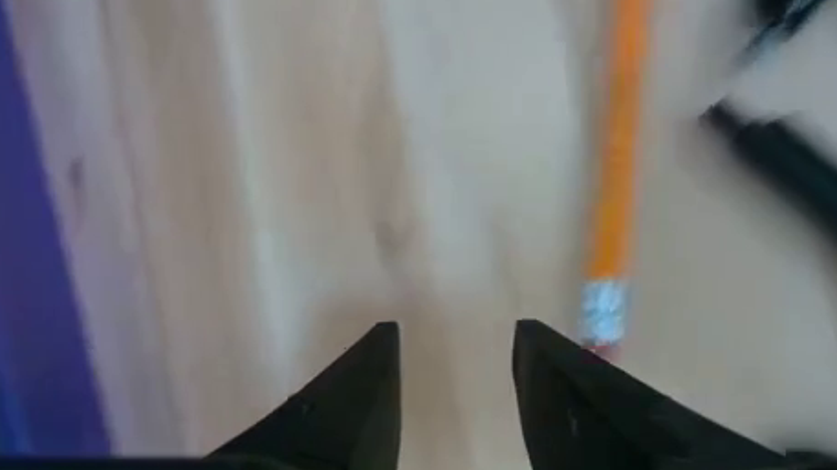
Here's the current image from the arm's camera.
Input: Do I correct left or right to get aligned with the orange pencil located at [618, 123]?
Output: Right
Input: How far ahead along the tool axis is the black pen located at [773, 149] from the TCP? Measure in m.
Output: Roughly 0.031m
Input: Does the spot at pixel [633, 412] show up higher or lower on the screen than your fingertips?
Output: Lower
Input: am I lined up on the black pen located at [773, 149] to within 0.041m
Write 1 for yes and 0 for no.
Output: 0
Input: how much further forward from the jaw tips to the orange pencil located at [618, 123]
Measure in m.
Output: Roughly 0.043m
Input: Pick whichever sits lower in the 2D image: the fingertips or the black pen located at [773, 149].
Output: The fingertips
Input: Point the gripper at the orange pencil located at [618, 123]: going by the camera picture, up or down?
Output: Up
